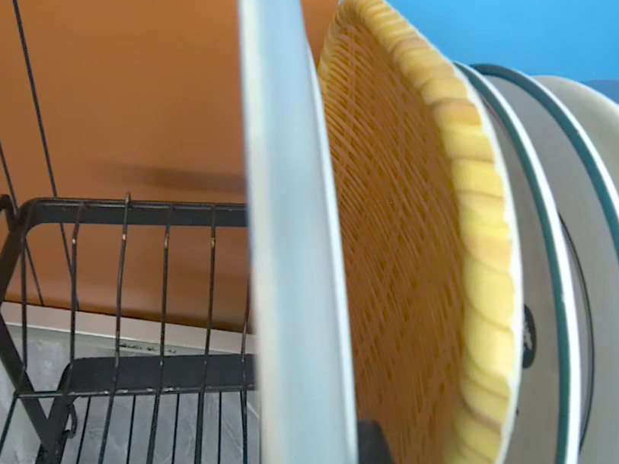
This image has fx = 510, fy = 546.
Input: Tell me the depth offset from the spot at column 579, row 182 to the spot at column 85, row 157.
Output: 273 mm
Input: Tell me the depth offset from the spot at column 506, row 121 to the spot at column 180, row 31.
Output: 190 mm
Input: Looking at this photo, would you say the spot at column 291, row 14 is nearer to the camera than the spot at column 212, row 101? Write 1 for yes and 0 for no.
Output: 1
